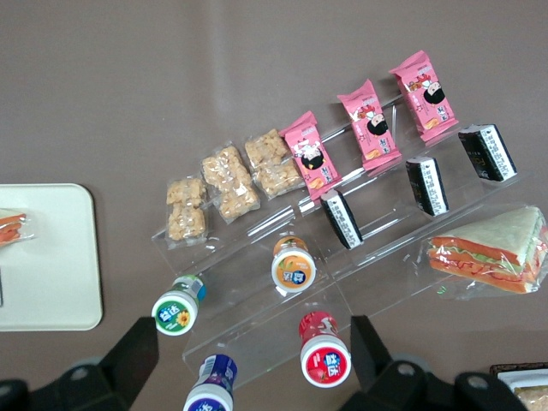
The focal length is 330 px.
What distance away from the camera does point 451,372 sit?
1.994 feet

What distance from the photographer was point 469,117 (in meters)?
0.547

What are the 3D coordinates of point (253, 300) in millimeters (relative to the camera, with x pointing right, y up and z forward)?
(-43, -171, 595)

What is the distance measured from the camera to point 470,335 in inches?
23.55

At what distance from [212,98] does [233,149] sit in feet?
0.319

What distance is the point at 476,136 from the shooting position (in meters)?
0.425

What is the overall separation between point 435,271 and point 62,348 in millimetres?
661

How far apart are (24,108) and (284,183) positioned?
1.518 feet

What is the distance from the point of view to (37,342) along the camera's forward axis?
1.992 feet

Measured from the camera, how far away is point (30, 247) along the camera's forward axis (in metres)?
0.584

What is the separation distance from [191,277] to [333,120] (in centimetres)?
34.0

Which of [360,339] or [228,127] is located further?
[228,127]

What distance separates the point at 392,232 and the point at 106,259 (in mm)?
508

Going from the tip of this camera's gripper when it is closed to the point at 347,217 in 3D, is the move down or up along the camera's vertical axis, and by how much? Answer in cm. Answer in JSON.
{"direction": "up", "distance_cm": 3.8}

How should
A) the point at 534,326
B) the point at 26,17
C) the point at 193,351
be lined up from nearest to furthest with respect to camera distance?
the point at 193,351 → the point at 26,17 → the point at 534,326

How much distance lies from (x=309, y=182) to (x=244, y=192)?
0.336 feet

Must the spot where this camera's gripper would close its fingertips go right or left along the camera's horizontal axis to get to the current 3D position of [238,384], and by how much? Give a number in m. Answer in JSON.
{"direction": "left", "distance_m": 0.044}

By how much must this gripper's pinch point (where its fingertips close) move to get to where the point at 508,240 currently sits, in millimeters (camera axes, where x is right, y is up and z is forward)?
(253, 17, 190)

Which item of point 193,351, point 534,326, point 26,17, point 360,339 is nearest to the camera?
point 360,339

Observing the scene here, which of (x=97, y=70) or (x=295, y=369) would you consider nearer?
(x=97, y=70)

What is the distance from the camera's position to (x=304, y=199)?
0.564m

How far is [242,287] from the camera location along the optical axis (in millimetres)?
591

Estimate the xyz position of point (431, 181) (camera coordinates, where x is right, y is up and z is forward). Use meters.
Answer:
(0.198, 0.032, 0.421)

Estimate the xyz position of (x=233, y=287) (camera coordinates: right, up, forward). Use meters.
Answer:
(-0.080, -0.146, 0.591)

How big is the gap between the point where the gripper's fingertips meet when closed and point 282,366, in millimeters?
516

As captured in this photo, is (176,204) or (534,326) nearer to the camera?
(176,204)

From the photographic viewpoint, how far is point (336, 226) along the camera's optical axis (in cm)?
43.2
